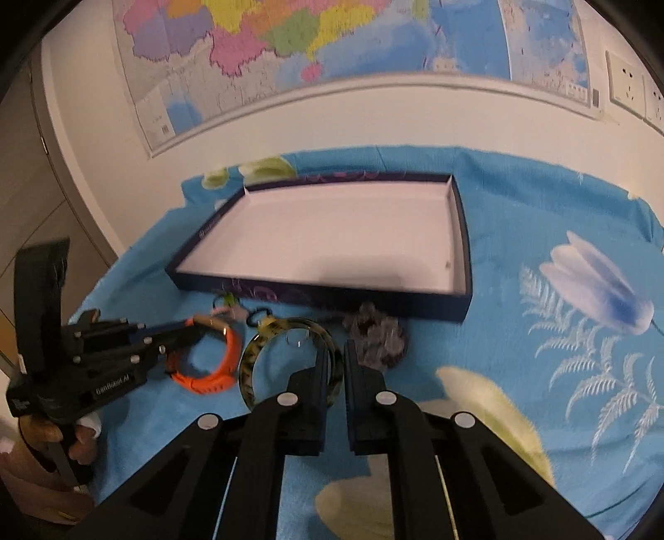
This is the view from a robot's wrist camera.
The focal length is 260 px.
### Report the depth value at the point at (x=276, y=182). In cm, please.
33.5 cm or so.

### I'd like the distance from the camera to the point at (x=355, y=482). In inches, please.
Roughly 4.3 in from the viewpoint.

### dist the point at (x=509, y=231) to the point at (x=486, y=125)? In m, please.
Just about 0.166 m.

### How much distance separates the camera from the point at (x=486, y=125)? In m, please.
The depth is 0.246 m.

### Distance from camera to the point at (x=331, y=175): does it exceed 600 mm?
no

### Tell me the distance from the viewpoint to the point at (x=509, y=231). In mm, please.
It's roughly 213 mm from the lens.

